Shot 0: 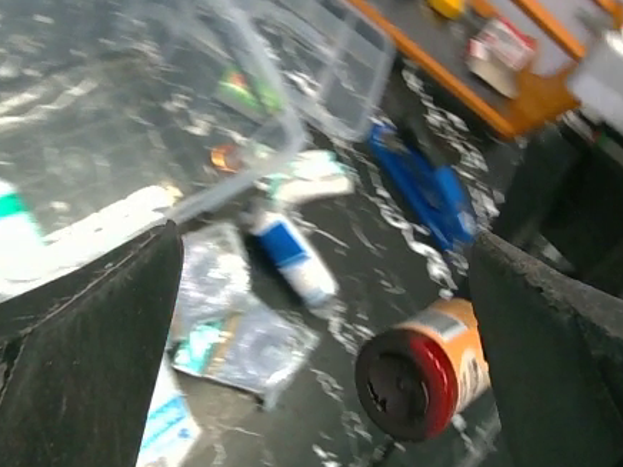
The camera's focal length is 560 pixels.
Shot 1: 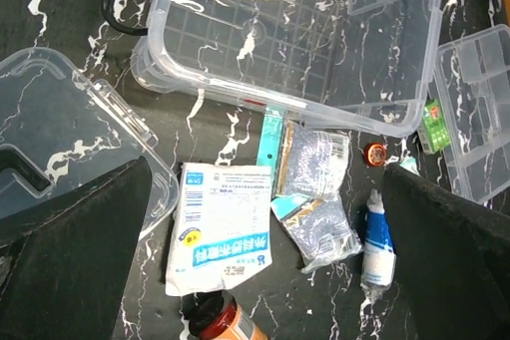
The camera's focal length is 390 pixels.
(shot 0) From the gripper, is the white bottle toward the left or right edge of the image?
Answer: left
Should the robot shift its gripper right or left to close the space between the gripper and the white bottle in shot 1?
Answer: right
